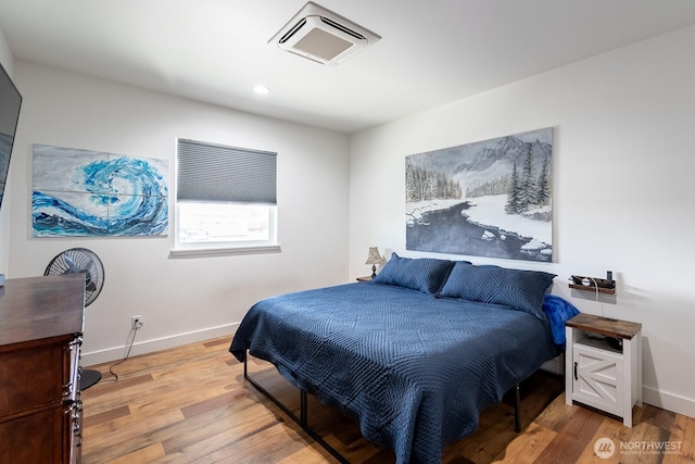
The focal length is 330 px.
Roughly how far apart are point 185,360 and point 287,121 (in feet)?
9.52

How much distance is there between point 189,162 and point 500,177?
122 inches

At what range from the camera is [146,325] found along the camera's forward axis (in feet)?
10.5

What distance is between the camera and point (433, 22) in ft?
6.86

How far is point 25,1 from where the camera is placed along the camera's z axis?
1.90m

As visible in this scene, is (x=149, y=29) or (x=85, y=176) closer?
(x=149, y=29)

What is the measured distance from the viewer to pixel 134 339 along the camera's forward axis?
313cm

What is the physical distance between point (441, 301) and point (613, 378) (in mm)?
1178

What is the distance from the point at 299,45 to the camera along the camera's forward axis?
2.28m

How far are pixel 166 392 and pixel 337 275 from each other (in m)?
2.58

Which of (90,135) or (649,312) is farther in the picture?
(90,135)

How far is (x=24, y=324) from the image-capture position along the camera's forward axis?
1061 millimetres

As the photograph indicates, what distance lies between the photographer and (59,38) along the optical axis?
2.29 meters

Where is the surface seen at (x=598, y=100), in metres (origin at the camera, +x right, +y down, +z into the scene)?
(1.93, -1.01, 2.52)

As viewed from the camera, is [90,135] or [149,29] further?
[90,135]

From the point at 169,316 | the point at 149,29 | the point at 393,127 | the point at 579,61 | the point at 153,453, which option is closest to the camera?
the point at 153,453

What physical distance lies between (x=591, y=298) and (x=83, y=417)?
12.2ft

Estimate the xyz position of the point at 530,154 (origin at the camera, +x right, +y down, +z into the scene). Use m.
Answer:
(1.60, -0.68, 2.88)

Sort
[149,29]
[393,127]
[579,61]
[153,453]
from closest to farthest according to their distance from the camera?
1. [153,453]
2. [149,29]
3. [579,61]
4. [393,127]

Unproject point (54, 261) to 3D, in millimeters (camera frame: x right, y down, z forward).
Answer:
(-2158, 216, 2420)

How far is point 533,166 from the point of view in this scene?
112 inches

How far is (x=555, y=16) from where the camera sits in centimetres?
204

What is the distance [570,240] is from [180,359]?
359 centimetres
